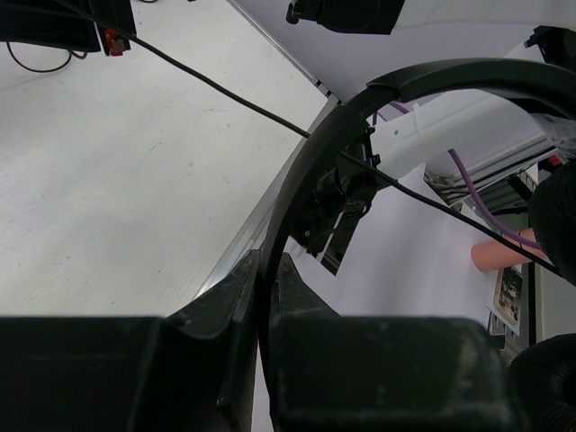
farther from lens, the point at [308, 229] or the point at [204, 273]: the point at [308, 229]
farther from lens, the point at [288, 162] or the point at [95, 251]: the point at [288, 162]
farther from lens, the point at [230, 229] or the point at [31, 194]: the point at [230, 229]
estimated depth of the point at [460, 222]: 80.5 cm
